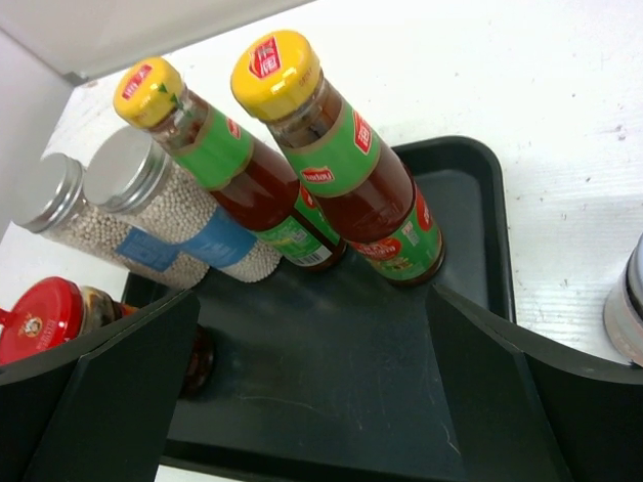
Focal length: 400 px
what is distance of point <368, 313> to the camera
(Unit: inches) 12 in.
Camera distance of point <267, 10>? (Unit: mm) 524 mm.
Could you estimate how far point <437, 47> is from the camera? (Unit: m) 0.36 m.
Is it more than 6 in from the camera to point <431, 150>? Yep.
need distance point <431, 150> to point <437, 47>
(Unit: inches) 5 in.
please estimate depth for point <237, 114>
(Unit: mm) 459 mm.
